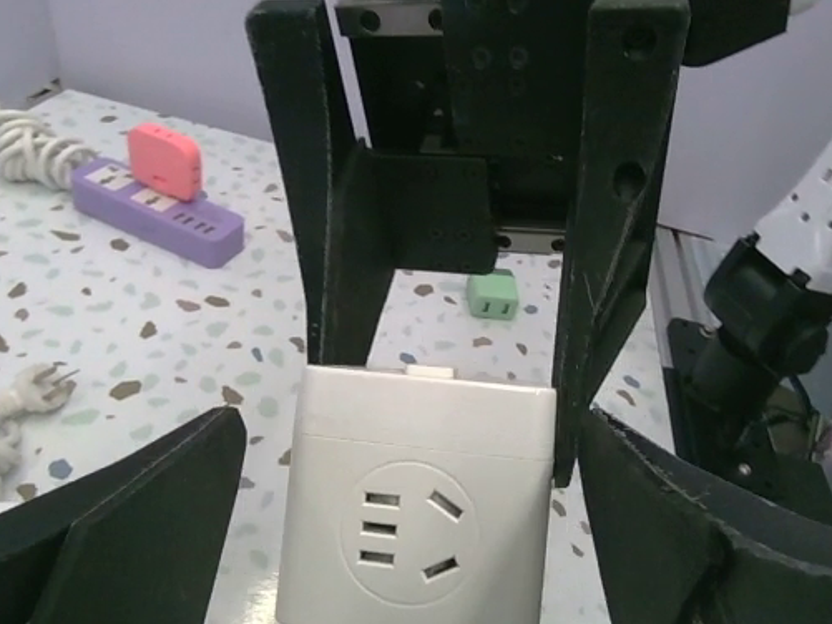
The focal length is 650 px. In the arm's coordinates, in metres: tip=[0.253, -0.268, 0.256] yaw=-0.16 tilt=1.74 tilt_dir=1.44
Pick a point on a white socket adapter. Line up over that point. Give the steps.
White socket adapter: at (417, 540)
Spot straight below the gripper: (408, 420)
Offset right in the picture ≈ 0.005 m
Offset up in the picture ≈ -0.023 m
Picture right, in the arm's axes = (cos(yaw), sin(yaw)) = (cos(-0.16), sin(-0.16)) = (0.987, -0.159)
Picture up, in the arm's axes = (-sin(yaw), cos(yaw)) = (0.159, 0.987)
Move = offset right · picture right + offset up · picture up = 0.005 · (0.987, -0.159) + (-0.023) · (0.159, 0.987) = (0.001, -0.023) m
New position = tip + move = (0.253, -0.268) + (0.001, -0.023) = (0.254, -0.291) m
Length of the move = √(0.001² + (-0.023)²) = 0.023 m
Already lined up (within 0.02 m)? 0.023 ≥ 0.02, so no
